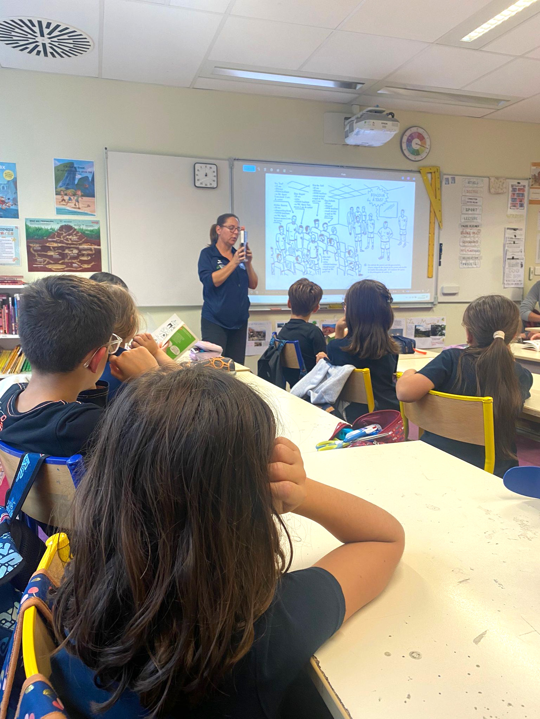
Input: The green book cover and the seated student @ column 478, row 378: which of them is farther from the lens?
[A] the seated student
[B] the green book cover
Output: [B]
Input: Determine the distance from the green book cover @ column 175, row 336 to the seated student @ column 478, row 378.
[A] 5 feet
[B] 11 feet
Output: [A]
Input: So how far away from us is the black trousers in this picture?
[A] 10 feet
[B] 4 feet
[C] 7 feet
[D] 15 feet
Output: [D]
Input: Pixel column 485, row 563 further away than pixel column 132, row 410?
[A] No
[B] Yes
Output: [B]
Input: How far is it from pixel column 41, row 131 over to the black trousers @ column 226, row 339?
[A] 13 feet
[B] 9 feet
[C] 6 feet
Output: [C]
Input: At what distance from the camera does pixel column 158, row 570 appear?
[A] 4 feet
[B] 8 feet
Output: [A]
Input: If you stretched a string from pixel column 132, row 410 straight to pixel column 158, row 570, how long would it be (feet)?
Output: 1 foot
